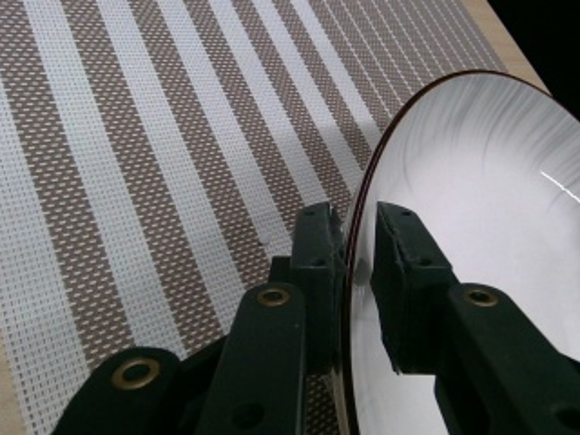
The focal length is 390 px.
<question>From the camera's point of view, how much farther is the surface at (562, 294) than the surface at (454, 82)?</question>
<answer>~35 mm</answer>
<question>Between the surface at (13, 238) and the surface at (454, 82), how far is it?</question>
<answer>~144 mm</answer>
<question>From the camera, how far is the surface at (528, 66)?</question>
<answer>~282 mm</answer>
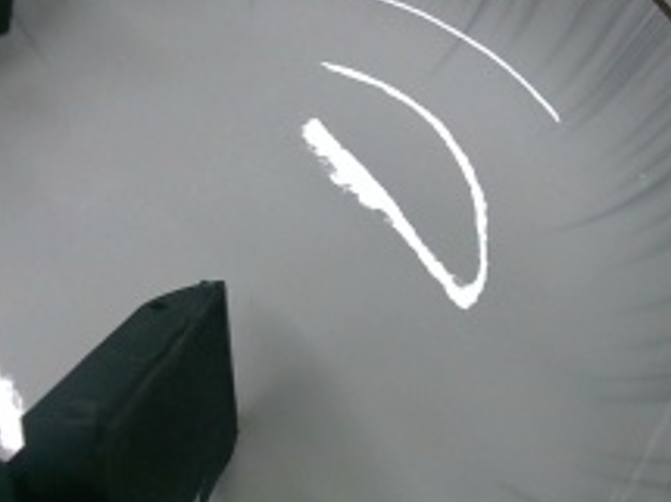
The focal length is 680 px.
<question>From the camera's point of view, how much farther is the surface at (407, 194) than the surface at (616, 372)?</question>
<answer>~42 mm</answer>
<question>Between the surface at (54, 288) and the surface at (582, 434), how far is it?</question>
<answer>~116 mm</answer>
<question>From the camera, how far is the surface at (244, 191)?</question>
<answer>~158 mm</answer>
